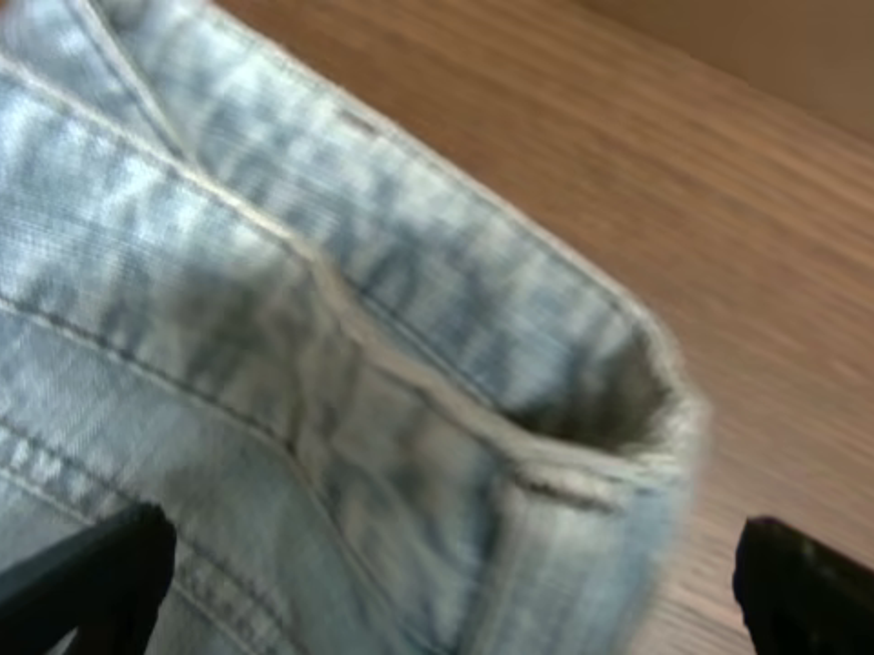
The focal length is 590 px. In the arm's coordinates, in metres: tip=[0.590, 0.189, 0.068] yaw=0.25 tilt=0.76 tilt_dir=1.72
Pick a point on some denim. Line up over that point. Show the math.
Denim: at (228, 321)
Spot straight below the gripper: (431, 527)
Error right in the image ≈ -0.060 m
Error up in the image ≈ 0.057 m
Image right, in the arm's axes = (cos(yaw), sin(yaw)) = (cos(0.25), sin(0.25)) = (0.969, 0.247)
Image up, in the arm's axes = (-sin(yaw), cos(yaw)) = (-0.247, 0.969)
Move = error right * image right + error up * image up = -0.060 * (0.969, 0.247) + 0.057 * (-0.247, 0.969) = (-0.072, 0.040) m
Goal = tip + move = (0.590, 0.189) + (-0.072, 0.040) = (0.518, 0.229) m
Distance to move = sqrt((-0.072)^2 + 0.040^2) = 0.082 m
Lined up to begin with (within 0.02 m)? 0.082 >= 0.02, so no
